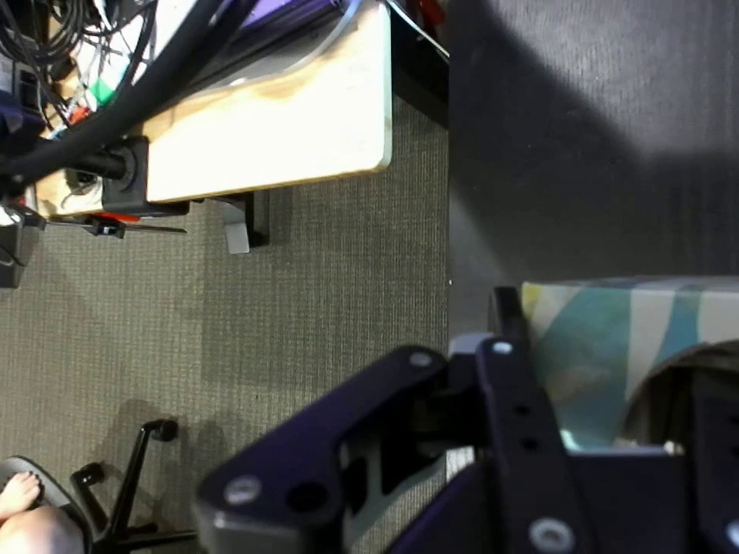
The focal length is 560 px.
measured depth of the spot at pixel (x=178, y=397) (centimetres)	180
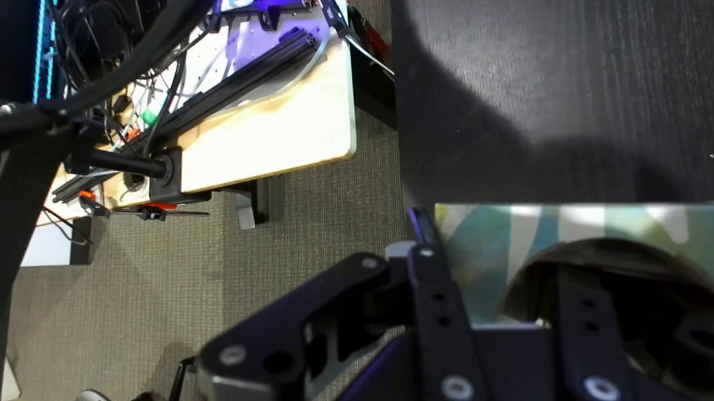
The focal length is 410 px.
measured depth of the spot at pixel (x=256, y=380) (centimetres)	8
